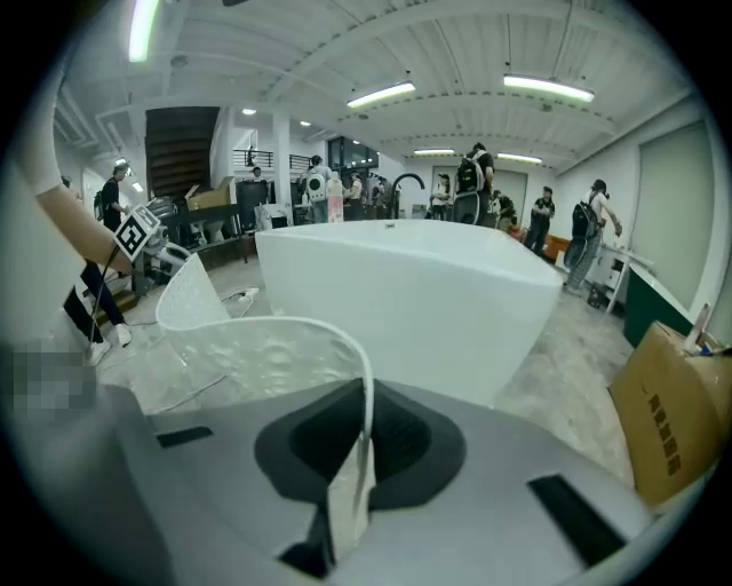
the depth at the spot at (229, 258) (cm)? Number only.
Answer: 236.2
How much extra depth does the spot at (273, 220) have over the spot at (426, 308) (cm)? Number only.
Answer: 218.3
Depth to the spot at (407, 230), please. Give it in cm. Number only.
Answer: 112.4
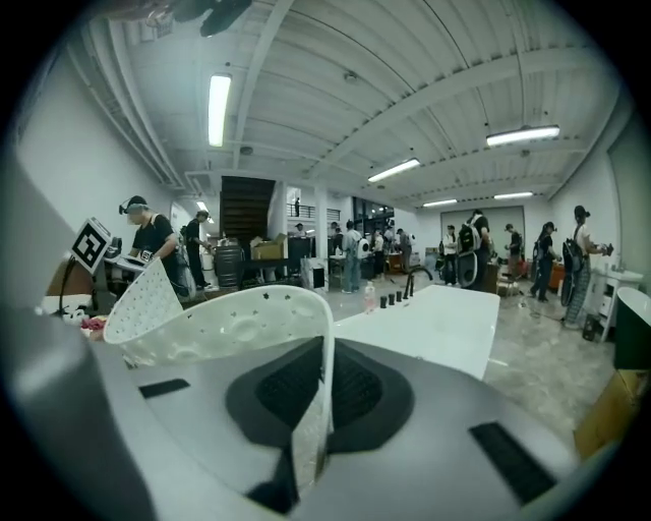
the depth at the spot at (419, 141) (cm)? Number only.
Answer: 207.8
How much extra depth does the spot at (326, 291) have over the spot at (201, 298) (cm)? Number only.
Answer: 103.5
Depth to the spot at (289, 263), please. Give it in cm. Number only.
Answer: 292.2
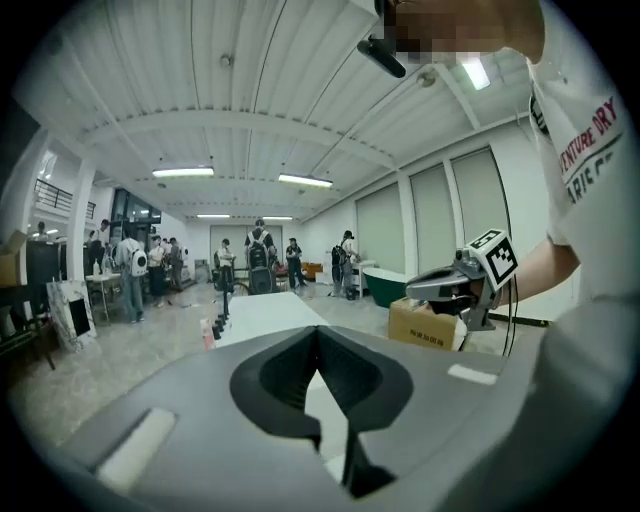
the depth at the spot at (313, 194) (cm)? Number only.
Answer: 441.7
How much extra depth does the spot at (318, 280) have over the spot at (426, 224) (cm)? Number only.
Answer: 280.7
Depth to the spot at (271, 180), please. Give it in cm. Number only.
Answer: 350.2
